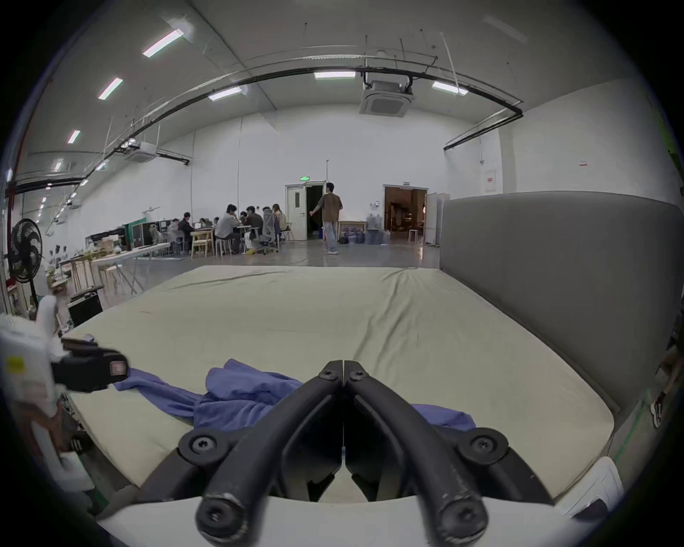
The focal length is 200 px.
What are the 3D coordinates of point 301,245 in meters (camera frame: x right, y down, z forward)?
(-1.262, -0.885, 6.225)

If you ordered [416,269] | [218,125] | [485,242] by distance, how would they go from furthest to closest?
1. [218,125]
2. [416,269]
3. [485,242]

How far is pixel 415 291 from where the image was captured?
957mm

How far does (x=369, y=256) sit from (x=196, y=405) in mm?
4481

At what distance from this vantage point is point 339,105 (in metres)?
5.758

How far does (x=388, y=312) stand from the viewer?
2.449 ft

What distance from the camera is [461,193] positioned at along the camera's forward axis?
21.316ft

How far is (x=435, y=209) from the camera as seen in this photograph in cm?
594.7

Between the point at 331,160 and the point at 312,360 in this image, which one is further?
the point at 331,160

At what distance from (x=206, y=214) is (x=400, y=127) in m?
8.277

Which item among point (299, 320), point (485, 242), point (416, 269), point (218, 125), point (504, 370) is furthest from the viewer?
point (218, 125)

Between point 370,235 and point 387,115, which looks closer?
point 387,115

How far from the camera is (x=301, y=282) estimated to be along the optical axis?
1.095 m

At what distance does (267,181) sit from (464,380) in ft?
25.640

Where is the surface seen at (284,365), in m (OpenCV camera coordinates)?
(-0.143, 0.230, 0.461)

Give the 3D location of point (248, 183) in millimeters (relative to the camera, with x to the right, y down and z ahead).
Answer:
(-3500, -3383, 6601)

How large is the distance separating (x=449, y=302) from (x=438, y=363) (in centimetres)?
44.4

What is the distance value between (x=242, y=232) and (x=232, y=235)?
0.292 metres

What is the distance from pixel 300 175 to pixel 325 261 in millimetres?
4192

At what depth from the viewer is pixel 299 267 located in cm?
141.8

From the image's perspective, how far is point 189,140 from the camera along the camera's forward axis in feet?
19.565

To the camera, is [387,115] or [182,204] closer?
[387,115]

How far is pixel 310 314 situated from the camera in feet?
2.414
